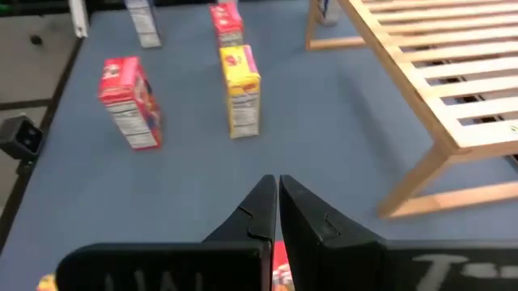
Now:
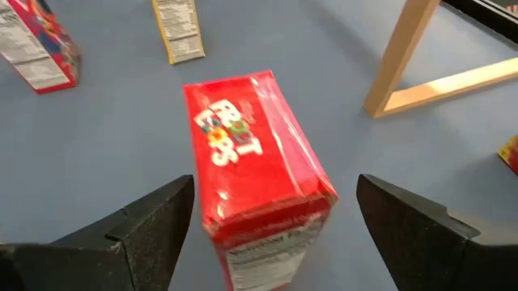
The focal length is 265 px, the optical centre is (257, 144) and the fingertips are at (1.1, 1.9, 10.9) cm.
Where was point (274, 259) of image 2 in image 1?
out of view
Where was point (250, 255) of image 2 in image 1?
out of view
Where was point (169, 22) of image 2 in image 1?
[237, 116]
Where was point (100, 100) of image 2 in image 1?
[177, 162]
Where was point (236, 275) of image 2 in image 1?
out of view
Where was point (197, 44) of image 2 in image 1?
[254, 128]
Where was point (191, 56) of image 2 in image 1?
[248, 135]
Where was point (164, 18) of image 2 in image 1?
[234, 114]
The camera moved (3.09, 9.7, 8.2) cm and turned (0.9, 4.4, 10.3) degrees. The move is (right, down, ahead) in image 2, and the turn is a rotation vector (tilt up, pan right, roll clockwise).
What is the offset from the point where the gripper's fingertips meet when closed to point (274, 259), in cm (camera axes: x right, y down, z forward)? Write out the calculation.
Same point in image 1: out of view, so can't triangulate
Depth ≈ 11.2 cm
Right of the camera = (x − centre x) × depth / focal length = (274 − 257) × 11.2 / 265 = 0.7 cm
Down from the camera = (y − centre y) × depth / focal length = (259 − 144) × 11.2 / 265 = 4.9 cm
Offset = (right, down, depth) − fingertips = (0.7, 4.9, 11.2) − (1.1, 1.9, 10.9) = (-0.4, 3.0, 0.3) cm
Would closing now pinch that exact spot? no
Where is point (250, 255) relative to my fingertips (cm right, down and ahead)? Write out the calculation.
Same point in image 1: out of view, so can't triangulate
Depth ≈ 9.8 cm
Right of the camera = (x − centre x) × depth / focal length = (250 − 257) × 9.8 / 265 = -0.3 cm
Down from the camera = (y − centre y) × depth / focal length = (255 − 144) × 9.8 / 265 = 4.1 cm
Offset = (right, down, depth) − fingertips = (-0.3, 4.1, 9.8) − (1.1, 1.9, 10.9) = (-1.4, 2.2, -1.1) cm
Would closing now pinch that exact spot? maybe
